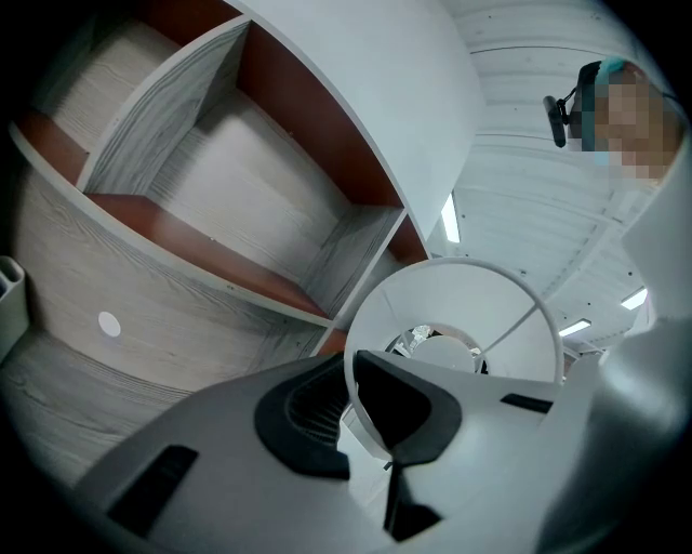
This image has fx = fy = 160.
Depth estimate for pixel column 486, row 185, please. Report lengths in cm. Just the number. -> 145.5
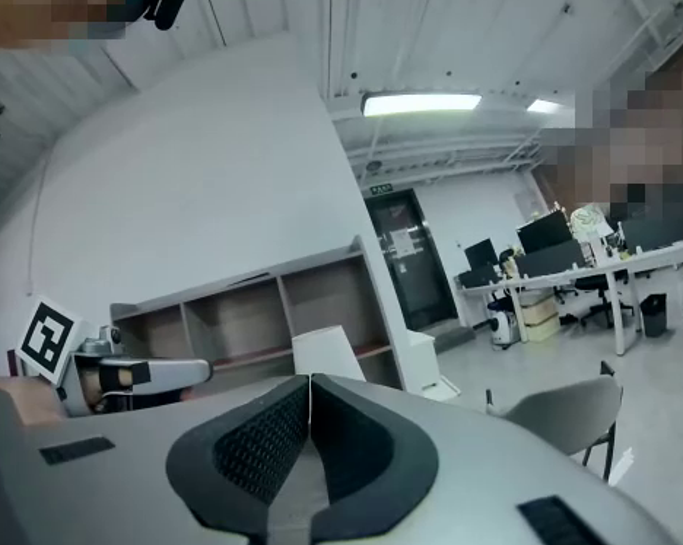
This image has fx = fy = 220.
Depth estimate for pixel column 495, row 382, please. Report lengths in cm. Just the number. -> 173.5
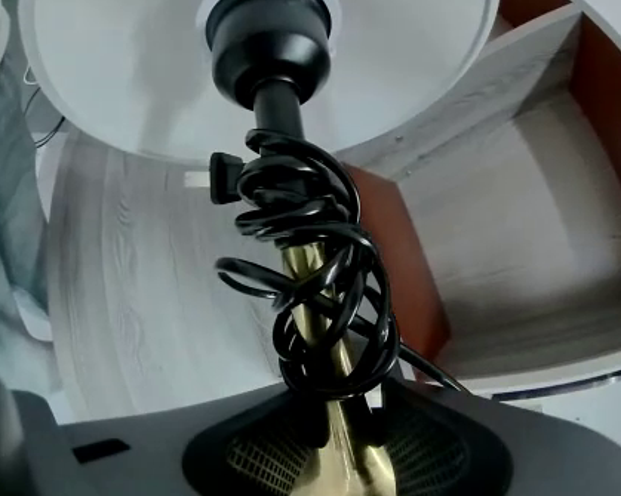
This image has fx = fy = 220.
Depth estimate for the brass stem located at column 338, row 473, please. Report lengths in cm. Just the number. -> 7.2
